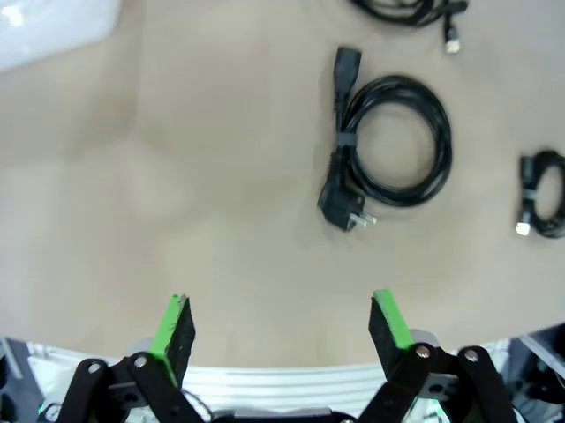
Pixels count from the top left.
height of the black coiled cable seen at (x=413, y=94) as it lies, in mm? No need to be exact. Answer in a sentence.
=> The black coiled cable seen at (x=413, y=94) stands 20 mm high.
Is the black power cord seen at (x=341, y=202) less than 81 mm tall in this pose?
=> Yep.
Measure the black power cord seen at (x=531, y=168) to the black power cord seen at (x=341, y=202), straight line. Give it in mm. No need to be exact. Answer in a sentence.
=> In the real scene, the black power cord seen at (x=531, y=168) and the black power cord seen at (x=341, y=202) are separated by 272 mm, point to point.
